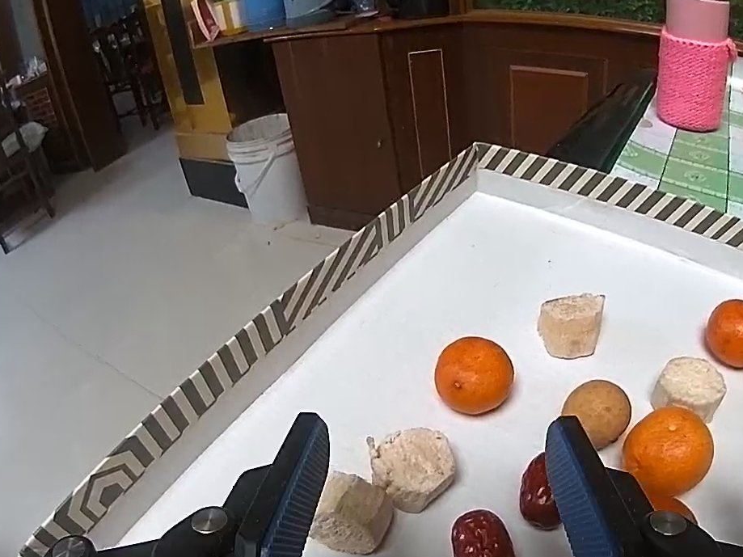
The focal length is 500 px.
If y counts upward from the bottom of the image, does min(y of the red date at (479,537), y of the orange at (474,373)) equal the y of the red date?
Yes.
If the robot must leave behind whichever item appears nearer the top of the photo, which of the orange at (474,373) or the red date does it take?
The red date.
